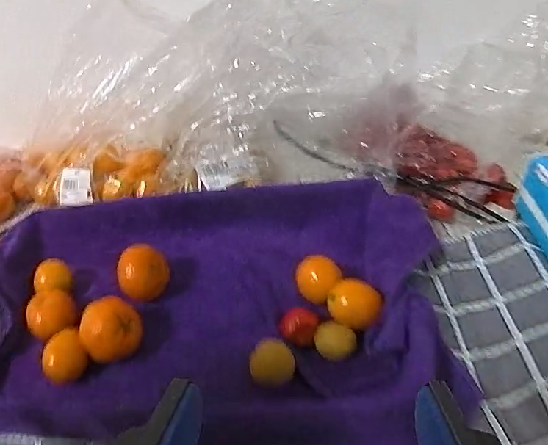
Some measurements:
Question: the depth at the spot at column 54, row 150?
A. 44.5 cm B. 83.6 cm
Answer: A.

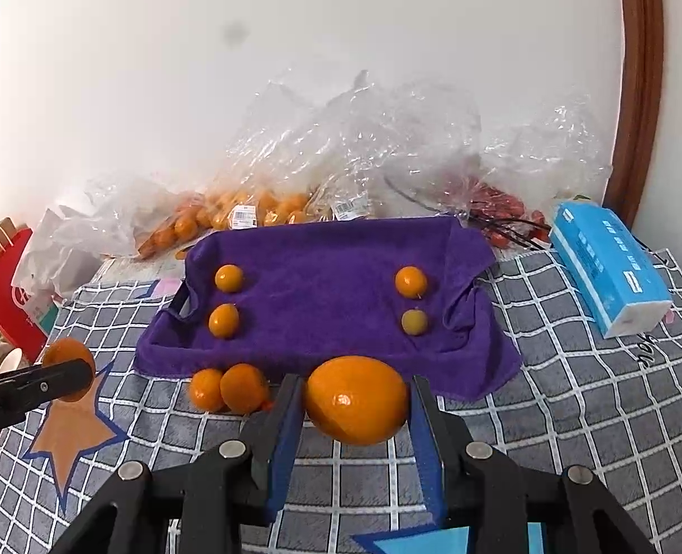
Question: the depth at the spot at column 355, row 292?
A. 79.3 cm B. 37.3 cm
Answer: B.

